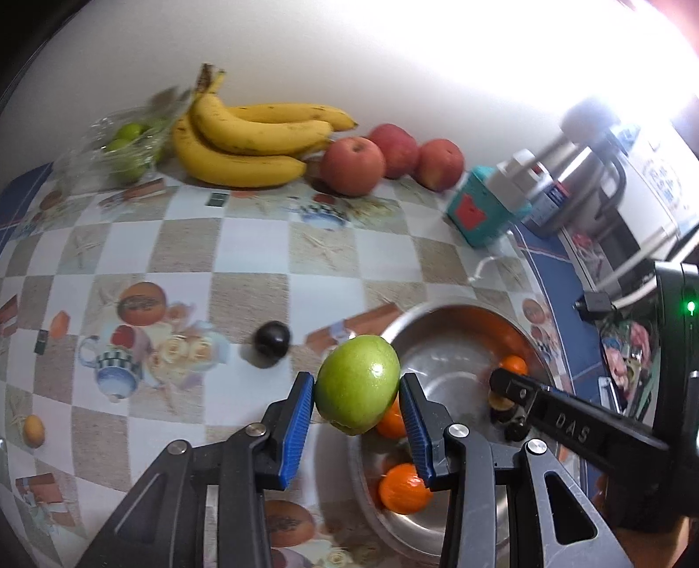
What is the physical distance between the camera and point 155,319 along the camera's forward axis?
178 mm

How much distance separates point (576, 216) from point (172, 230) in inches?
34.06

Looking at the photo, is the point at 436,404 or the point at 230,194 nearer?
the point at 436,404

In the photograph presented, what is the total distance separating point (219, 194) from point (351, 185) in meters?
0.145

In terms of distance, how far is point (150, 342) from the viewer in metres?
0.167

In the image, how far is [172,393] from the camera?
0.509 ft

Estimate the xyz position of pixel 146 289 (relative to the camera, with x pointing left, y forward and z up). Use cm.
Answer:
(17.6, 18.6, 0.0)

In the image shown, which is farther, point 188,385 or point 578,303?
point 578,303

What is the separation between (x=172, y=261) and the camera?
20.5 cm

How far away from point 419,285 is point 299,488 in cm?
21.3

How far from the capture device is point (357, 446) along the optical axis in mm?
145

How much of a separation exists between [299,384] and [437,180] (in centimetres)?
34.4

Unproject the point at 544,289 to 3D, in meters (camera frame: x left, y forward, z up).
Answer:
(-0.308, 0.347, -0.002)

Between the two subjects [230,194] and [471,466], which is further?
[230,194]

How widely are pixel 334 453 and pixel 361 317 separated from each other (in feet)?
0.375

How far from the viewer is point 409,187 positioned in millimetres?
359

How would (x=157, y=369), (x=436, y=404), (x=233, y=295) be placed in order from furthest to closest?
(x=233, y=295) > (x=157, y=369) > (x=436, y=404)

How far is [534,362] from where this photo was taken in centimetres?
22.9

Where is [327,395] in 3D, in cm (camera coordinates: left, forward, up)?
(0.9, 10.8, -4.7)

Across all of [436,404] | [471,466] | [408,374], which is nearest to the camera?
[471,466]

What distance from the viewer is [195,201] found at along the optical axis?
0.800ft

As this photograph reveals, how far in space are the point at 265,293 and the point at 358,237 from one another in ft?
0.373

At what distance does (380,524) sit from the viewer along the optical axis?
4.68 inches
